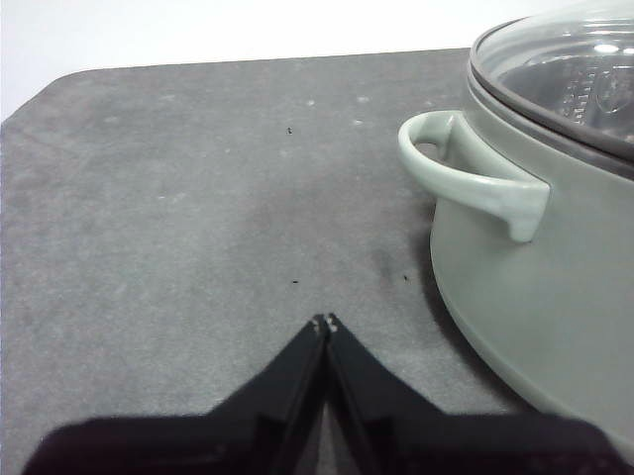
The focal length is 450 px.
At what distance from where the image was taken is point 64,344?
26.6 cm

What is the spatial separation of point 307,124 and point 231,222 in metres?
0.20

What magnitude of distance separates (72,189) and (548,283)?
0.40 meters

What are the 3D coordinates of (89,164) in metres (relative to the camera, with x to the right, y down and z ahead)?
(-0.233, -0.073, 0.449)

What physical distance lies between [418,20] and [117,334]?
662 millimetres

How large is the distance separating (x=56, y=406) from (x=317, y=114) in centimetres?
40.1

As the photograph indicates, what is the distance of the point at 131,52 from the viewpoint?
2.311 feet

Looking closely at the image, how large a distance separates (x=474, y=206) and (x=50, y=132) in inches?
20.54

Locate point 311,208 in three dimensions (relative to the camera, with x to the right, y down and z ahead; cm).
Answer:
(-1.1, -2.5, 37.4)

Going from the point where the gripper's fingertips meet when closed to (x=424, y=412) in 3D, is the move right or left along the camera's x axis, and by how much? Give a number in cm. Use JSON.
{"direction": "right", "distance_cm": 1.7}

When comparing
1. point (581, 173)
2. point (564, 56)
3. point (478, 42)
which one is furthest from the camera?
point (564, 56)

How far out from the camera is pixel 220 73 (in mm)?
670

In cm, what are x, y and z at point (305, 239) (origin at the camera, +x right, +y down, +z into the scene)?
(-1.4, 0.1, 33.9)

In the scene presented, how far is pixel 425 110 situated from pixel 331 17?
28.2 centimetres

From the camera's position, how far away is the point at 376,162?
0.43 meters

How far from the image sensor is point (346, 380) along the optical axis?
0.09 m

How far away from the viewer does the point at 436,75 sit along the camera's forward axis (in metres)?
0.62

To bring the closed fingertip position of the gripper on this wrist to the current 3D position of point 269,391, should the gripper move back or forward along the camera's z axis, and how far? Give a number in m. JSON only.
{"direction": "back", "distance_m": 0.046}

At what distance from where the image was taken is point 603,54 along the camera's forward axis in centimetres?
27.8

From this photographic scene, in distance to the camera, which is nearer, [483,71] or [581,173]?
[581,173]

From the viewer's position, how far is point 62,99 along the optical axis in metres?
0.60

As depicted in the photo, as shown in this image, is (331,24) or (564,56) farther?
(331,24)

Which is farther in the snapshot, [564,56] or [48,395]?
[564,56]

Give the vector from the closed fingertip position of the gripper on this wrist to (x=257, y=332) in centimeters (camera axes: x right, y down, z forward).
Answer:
(-4.0, 2.9, 13.6)

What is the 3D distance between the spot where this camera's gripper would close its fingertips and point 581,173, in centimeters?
9.6

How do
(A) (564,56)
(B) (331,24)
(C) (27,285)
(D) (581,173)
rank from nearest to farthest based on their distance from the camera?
(D) (581,173), (A) (564,56), (C) (27,285), (B) (331,24)

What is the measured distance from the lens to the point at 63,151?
475 mm
